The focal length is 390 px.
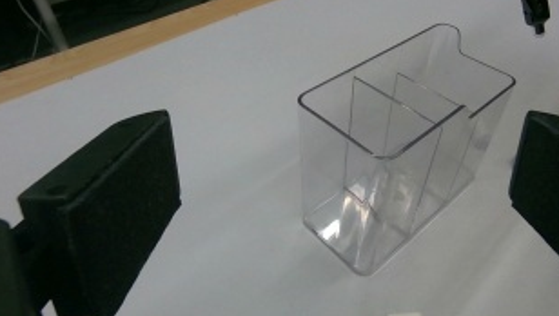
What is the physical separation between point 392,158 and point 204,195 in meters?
0.164

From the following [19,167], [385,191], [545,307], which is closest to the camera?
[385,191]

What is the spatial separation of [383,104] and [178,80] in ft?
0.796

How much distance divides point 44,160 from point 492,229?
33.7 centimetres

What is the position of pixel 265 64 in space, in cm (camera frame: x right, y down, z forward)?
(-1.3, -9.6, 40.5)

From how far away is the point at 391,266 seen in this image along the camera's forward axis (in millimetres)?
239

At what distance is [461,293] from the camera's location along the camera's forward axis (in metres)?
0.223

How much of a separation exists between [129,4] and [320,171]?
203.9 centimetres

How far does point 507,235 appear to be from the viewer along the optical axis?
0.810ft

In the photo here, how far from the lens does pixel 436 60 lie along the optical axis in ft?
0.827

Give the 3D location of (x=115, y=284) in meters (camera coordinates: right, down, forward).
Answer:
(-0.030, 0.023, 0.076)

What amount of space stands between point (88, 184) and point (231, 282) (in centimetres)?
18.5

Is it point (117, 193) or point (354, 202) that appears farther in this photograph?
point (354, 202)

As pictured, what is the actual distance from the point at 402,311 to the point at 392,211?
6.3 centimetres

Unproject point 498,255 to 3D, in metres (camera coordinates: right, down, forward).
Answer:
(0.138, 0.061, 0.237)

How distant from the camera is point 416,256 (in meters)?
0.241

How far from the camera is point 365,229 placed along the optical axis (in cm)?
20.3

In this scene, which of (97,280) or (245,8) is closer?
(97,280)

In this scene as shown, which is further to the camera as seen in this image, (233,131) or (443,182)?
(233,131)

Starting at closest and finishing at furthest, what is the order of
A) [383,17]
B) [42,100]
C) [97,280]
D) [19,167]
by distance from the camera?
[97,280] < [19,167] < [42,100] < [383,17]

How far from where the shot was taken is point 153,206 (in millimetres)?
89

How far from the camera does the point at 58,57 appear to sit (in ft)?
1.554

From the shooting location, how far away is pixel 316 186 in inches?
8.73
